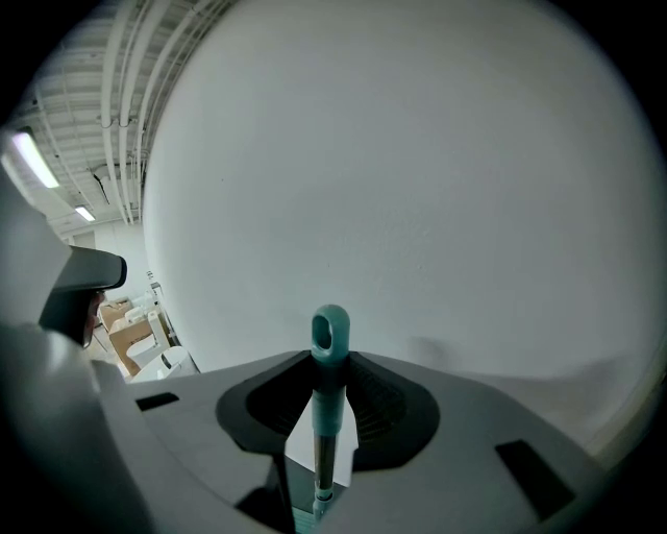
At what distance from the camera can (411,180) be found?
0.09 m

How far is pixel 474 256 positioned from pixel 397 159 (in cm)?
7.9

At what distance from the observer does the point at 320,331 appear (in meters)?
0.10

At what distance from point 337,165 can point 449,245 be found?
97 mm

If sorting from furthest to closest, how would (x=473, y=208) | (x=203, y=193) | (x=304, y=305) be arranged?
(x=203, y=193), (x=304, y=305), (x=473, y=208)

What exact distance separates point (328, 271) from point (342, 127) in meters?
0.12

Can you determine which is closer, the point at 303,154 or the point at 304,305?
the point at 303,154

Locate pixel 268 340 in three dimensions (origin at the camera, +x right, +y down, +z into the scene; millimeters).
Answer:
(-89, 99, 199)

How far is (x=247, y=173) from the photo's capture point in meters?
0.15

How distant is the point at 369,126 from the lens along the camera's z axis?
0.09 m

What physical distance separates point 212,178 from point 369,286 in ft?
0.89

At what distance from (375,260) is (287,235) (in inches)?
3.29

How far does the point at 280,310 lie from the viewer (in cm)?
17.0

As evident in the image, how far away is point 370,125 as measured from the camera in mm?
87

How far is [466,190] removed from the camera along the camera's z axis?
0.07 metres

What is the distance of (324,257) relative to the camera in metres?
0.13

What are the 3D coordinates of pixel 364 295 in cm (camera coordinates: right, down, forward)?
(2.4, 2.1, 12.1)

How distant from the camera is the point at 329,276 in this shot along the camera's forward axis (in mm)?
131

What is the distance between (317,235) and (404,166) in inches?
3.22

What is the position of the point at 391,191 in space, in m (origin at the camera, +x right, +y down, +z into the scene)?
(0.039, -0.051, 0.094)

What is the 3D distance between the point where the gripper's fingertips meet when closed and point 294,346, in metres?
0.09

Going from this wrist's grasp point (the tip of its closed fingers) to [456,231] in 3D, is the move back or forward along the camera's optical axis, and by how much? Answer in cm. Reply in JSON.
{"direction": "back", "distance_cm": 2.5}

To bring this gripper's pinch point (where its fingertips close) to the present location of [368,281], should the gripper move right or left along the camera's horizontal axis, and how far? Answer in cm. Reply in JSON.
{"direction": "right", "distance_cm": 3.4}

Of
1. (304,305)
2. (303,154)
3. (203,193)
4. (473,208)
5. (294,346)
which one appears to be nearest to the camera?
(473,208)

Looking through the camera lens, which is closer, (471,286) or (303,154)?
(471,286)

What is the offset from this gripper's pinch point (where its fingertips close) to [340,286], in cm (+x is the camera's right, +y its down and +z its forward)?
(1.3, -3.9, 2.2)

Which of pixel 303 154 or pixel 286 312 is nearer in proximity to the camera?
pixel 303 154
